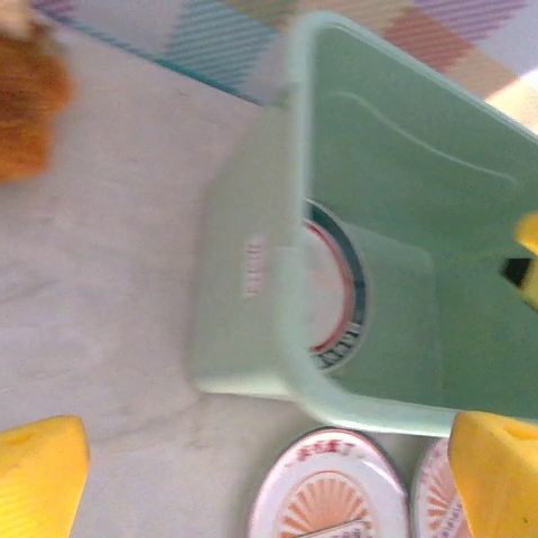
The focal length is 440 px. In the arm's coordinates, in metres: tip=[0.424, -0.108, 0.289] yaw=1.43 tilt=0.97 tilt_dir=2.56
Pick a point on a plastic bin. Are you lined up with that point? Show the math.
Plastic bin: at (430, 176)
Spot straight below the gripper: (66, 446)
Error right in the image ≈ 0.272 m
Error up in the image ≈ 0.240 m
Image right, in the arm's axes = (cos(yaw), sin(yaw)) = (cos(1.43), sin(1.43)) = (0.140, 0.990)
Image up, in the arm's axes = (-sin(yaw), cos(yaw)) = (-0.990, 0.140)
Move = error right · image right + error up · image up = 0.272 · (0.140, 0.990) + 0.240 · (-0.990, 0.140) = (-0.200, 0.303) m
Target = tip + move = (0.424, -0.108) + (-0.200, 0.303) = (0.224, 0.195) m
Length of the move = √((-0.200)² + 0.303²) = 0.363 m
Lined up (within 0.02 m)? 0.363 ≥ 0.02, so no
